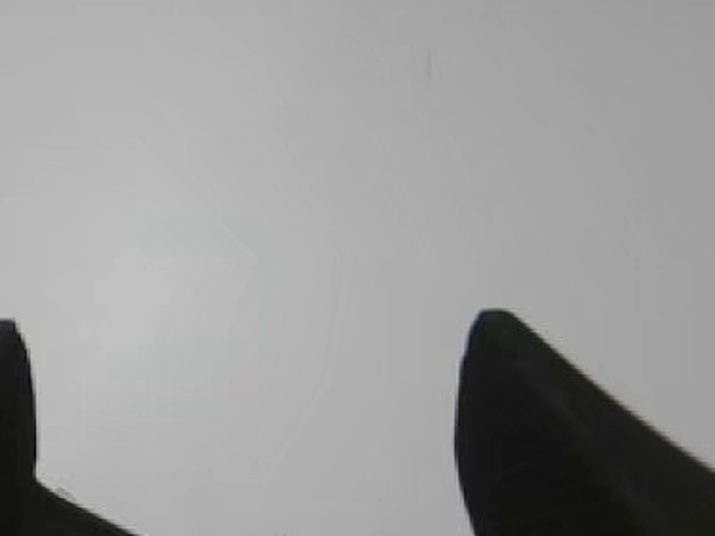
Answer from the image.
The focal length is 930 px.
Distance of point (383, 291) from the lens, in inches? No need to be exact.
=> Around 15 inches
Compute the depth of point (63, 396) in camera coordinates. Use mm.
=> Around 338 millimetres
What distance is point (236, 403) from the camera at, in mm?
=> Around 345 millimetres
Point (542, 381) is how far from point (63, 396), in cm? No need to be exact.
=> Around 27 centimetres
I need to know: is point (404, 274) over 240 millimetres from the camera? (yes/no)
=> Yes
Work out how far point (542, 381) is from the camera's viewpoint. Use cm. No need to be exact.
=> Around 10 centimetres
